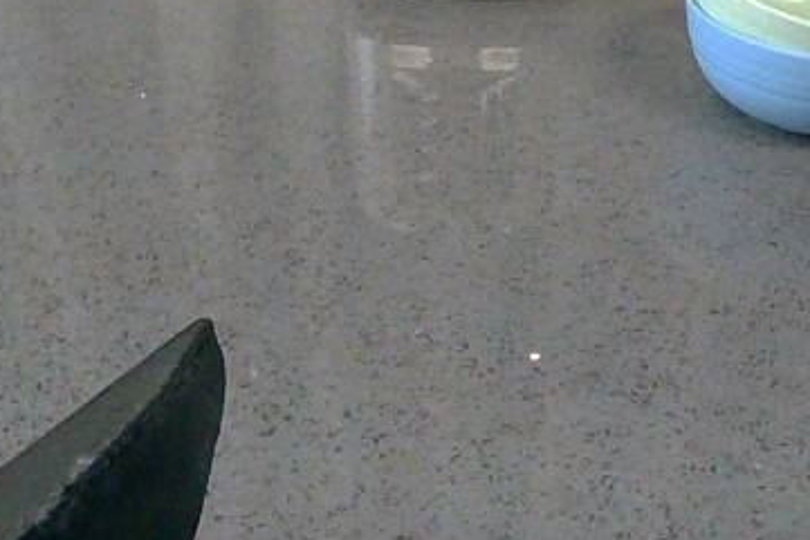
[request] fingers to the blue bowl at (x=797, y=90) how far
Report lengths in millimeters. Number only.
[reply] 324
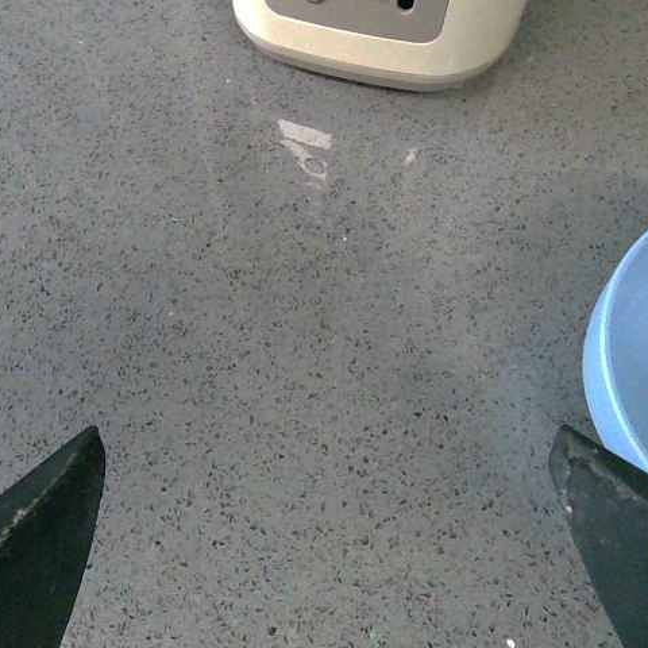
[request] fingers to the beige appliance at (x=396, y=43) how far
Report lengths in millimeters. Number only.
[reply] 221
